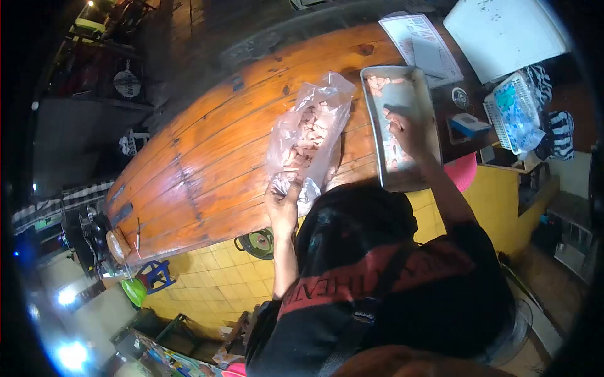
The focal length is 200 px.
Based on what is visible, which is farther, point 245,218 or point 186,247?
point 186,247

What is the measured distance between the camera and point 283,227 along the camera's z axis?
0.350m

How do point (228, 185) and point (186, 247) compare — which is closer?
point (228, 185)

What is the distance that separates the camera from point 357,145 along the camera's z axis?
559 mm

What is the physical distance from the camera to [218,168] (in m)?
0.632

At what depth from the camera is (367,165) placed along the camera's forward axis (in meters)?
0.570

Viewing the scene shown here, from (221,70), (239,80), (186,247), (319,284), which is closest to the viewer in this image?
(319,284)

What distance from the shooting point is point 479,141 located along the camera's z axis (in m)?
0.444

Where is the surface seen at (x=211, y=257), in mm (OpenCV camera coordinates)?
(-930, 654, 1613)

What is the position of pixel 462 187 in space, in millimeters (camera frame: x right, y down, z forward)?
(931, -13, 899)

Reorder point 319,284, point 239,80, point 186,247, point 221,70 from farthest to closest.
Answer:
1. point 221,70
2. point 186,247
3. point 239,80
4. point 319,284

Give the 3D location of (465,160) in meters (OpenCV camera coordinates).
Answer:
(0.910, -0.167, 0.846)

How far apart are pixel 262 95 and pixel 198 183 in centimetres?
39.9

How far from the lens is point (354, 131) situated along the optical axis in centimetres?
55.3

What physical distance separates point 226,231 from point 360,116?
0.613 metres

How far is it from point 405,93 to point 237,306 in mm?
2155

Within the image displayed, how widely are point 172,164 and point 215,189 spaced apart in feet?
0.815

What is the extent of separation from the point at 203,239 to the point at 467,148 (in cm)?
105.1

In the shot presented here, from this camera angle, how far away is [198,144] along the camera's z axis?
62.2 cm

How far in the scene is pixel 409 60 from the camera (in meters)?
0.465

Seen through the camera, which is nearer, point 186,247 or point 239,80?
point 239,80

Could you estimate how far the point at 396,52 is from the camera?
18.48 inches

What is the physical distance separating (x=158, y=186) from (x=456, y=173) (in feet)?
5.101
